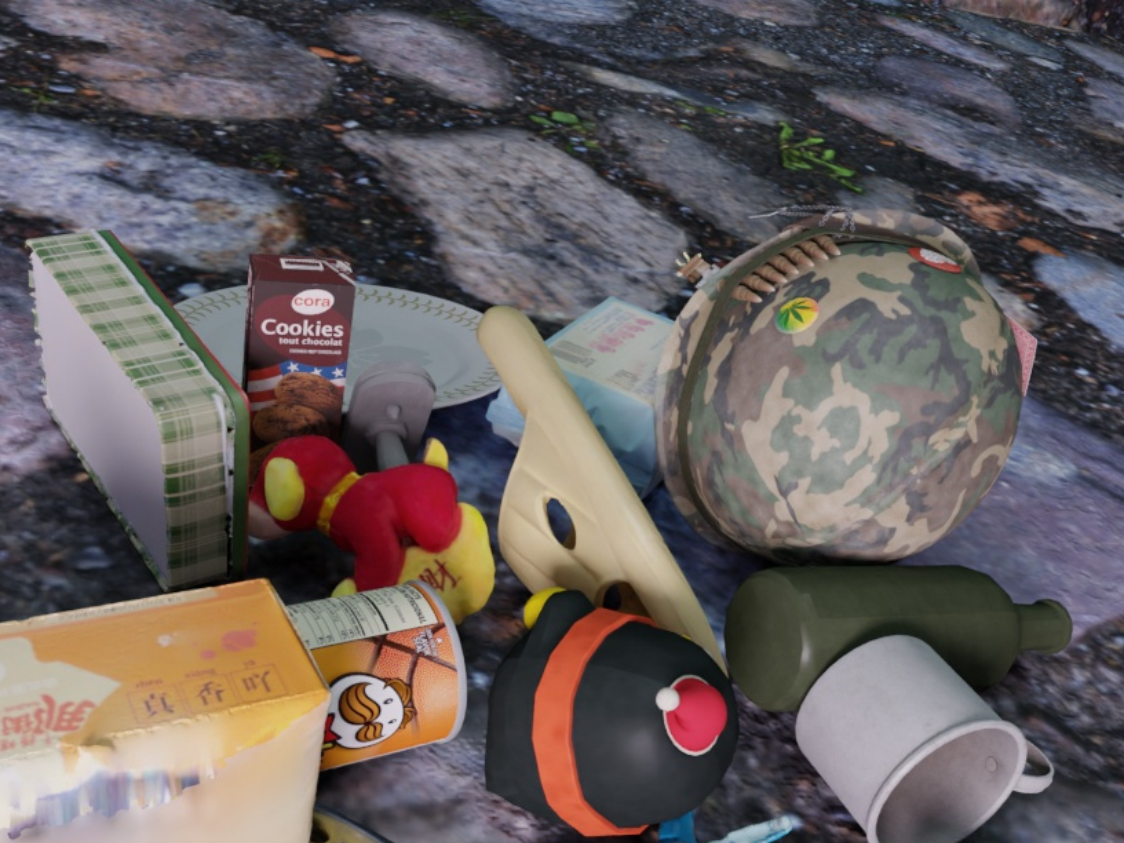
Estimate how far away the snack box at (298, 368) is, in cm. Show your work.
Edge pixels: (265, 254), (252, 482)
Physical size ≈ 12.4 cm
Apparent size = √((265 - 252)² + (482 - 254)²) = 228 px
Focal length ≈ 1260 px
Depth = focal length · physical size / apparent size = 1260 · 12.4 / 228 = 68.5 cm
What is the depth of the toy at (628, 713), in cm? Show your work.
Edge pixels: (496, 673), (724, 773)
Physical size ≈ 10.7 cm
Apparent size = √((724 - 496)² + (773 - 673)²) = 249 px
Depth = focal length · physical size / apparent size = 1260 · 10.7 / 249 = 54.1 cm
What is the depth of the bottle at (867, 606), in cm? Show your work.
Edge pixels: (724, 641), (1073, 632)
Physical size ≈ 18.4 cm
Apparent size = √((1073 - 724)² + (641 - 632)²) = 349 px
Depth = focal length · physical size / apparent size = 1260 · 18.4 / 349 = 66.4 cm
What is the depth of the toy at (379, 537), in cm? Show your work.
Edge pixels: (250, 528), (488, 528)
Physical size ≈ 12.0 cm
Apparent size = 488 - 250 = 238 px
Depth = focal length · physical size / apparent size = 1260 · 12.0 / 238 = 63.5 cm
